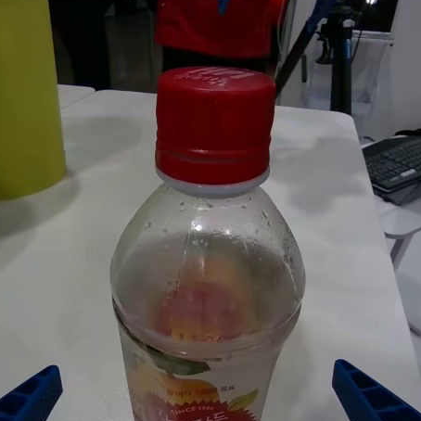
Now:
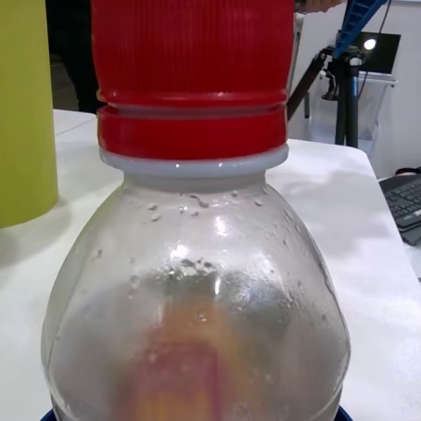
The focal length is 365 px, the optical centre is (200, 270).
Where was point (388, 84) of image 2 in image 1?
[386, 44]
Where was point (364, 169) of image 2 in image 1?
[351, 134]
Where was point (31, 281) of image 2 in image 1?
[51, 240]
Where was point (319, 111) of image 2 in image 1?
[316, 74]
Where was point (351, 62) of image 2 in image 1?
[344, 24]
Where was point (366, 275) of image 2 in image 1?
[339, 228]
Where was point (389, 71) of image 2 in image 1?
[389, 29]
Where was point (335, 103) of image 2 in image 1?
[329, 66]
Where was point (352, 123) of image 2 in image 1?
[346, 87]
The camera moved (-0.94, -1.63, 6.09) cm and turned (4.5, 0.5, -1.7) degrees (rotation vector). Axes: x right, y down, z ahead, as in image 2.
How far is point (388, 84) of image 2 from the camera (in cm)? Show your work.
Same point in image 1: (386, 44)
Lens distortion: small
With the camera's turn undone = (386, 44) rotated by (-4.5, -0.5, 1.7) degrees = (380, 88)
Parallax in x = 380 − 388 = -8 px, too small to triangulate
Depth ≈ 207.6 cm
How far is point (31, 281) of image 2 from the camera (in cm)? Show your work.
Same point in image 1: (51, 240)
Lens distortion: small
With the camera's turn undone = (51, 240) rotated by (-4.5, -0.5, 1.7) degrees = (48, 264)
Parallax in x = 48 − 31 = 17 px
Pixels from centre = 48 − 200 = -152 px
Depth = (focal length × move right − pixels from centre × move ahead) ÷ parallax = (365 × (-0.94) − (-152) × 6.09) ÷ 17 = (-343.1 − (-925.68)) ÷ 17 = 582.58 ÷ 17 = 34.3 cm
